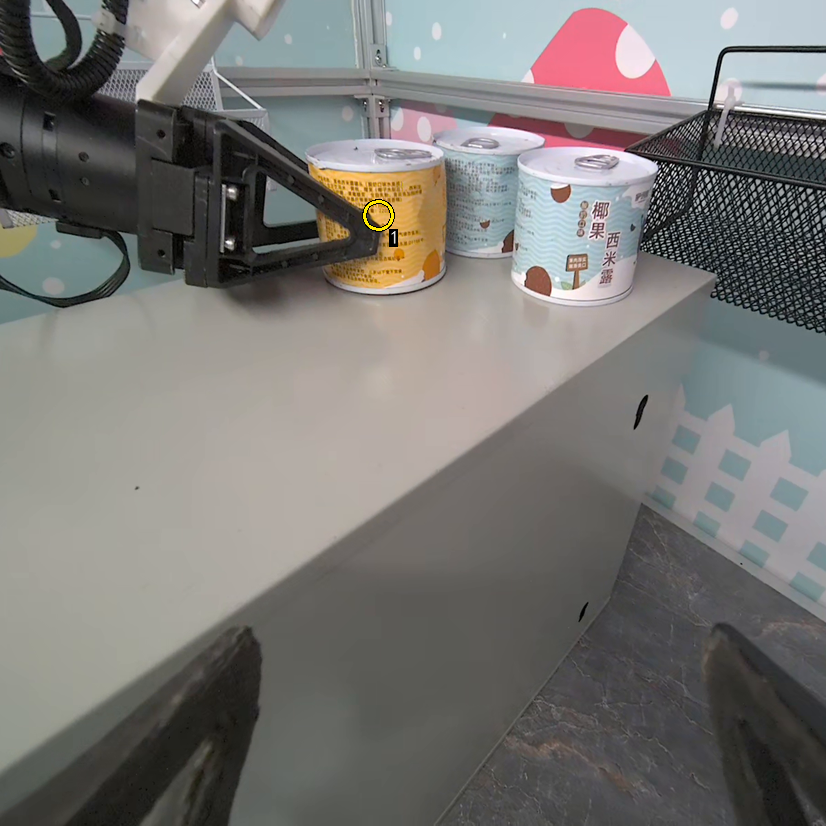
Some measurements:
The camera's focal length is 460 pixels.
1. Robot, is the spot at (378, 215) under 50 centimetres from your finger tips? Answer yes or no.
Yes
